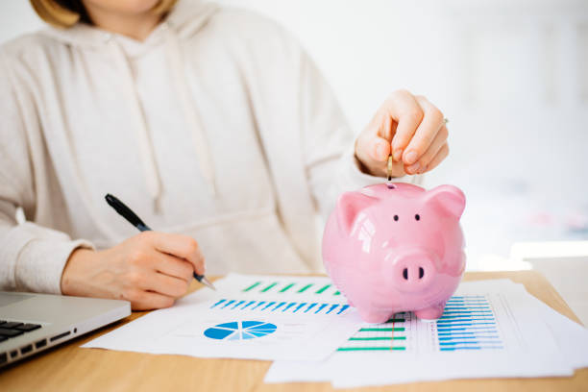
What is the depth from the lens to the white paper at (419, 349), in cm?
41.7
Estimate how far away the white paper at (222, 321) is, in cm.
53.3
